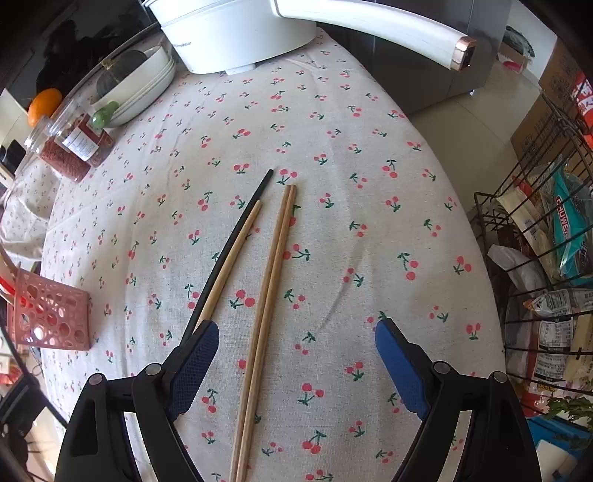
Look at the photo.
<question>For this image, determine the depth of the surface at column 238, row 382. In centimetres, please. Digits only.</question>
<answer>13.0</answer>
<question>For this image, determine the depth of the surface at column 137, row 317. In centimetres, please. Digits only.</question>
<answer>15.3</answer>
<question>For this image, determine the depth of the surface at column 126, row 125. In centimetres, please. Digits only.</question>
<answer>24.1</answer>
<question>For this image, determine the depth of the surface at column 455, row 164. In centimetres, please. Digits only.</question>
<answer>47.5</answer>
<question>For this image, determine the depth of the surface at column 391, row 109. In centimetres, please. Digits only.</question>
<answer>17.4</answer>
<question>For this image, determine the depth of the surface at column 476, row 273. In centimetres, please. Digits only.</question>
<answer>12.3</answer>
